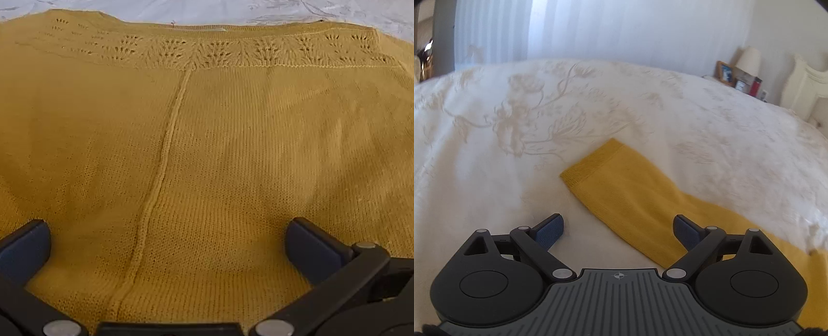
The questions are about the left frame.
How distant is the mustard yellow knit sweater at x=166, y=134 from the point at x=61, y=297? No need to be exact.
8 cm
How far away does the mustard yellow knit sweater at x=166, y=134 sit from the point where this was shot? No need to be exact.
16 cm
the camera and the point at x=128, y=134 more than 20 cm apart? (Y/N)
N
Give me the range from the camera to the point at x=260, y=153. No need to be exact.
15 cm
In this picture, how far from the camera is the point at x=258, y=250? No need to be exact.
12 cm
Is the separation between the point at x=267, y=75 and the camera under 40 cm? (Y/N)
Y
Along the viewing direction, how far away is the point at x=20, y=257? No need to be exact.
9 cm
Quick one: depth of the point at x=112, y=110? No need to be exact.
17 cm
